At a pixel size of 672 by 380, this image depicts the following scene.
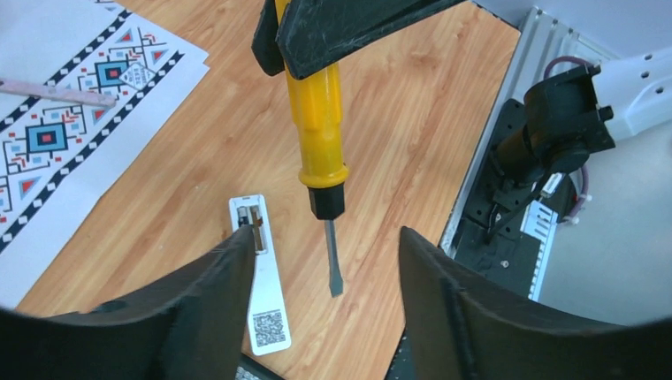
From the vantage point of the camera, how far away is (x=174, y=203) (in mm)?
380

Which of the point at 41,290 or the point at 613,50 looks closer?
the point at 41,290

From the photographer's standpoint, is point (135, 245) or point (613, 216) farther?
point (613, 216)

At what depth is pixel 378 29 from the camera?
0.363 feet

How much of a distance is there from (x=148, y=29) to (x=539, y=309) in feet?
1.616

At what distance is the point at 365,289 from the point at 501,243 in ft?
0.575

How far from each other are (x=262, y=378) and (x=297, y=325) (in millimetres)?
57

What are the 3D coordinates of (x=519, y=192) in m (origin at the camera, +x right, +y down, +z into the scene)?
(0.225, 0.003, 0.471)

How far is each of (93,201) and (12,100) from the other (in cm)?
13.7

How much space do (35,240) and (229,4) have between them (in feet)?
1.129

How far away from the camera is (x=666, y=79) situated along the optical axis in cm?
31.8

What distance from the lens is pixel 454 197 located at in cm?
46.3

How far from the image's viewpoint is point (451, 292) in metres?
0.087

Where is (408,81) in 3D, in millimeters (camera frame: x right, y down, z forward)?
(96, -144, 508)

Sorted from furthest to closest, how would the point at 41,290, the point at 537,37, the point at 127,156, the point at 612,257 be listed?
the point at 537,37, the point at 612,257, the point at 127,156, the point at 41,290

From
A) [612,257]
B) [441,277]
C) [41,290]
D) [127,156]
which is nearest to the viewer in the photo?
[441,277]

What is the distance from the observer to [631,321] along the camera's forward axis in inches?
18.01

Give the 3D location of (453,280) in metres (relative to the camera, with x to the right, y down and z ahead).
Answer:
(0.029, 0.022, 0.094)

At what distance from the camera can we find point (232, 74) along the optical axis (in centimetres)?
44.7

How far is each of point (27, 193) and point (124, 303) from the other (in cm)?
36.3

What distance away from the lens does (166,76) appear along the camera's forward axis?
424 mm

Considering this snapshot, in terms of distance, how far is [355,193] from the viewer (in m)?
0.433

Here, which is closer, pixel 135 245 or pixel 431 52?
pixel 135 245
